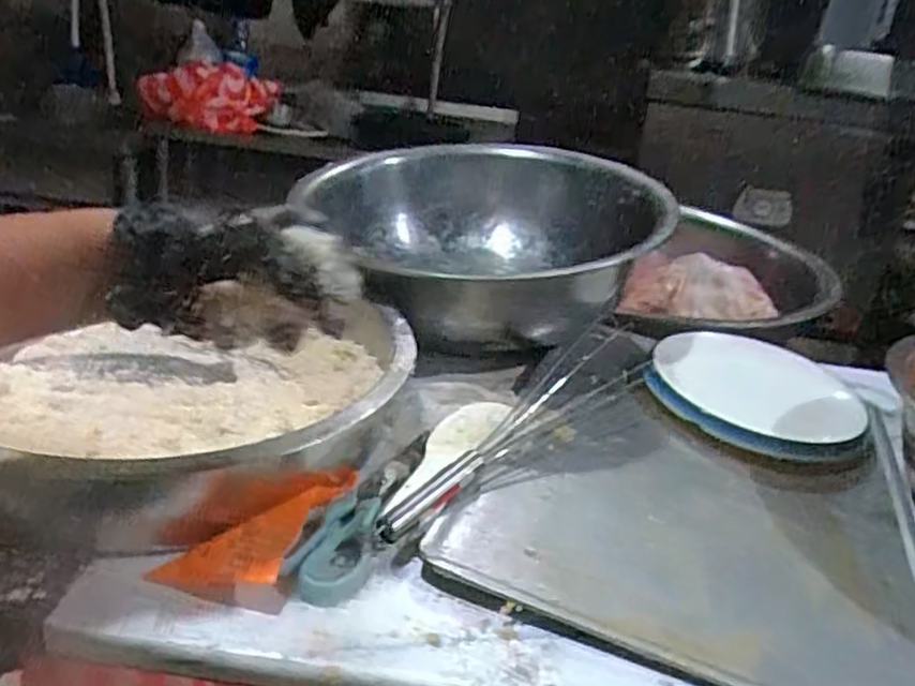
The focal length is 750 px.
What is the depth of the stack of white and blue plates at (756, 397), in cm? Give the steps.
Opposite edges: (651, 358), (865, 436)
Actual size ≈ 22.5 cm
Size in pixels = √((865 - 651)² + (436 - 358)²) = 228 px
Depth = focal length · actual size / size in pixels = 750 · 22.5 / 228 = 74.0 cm
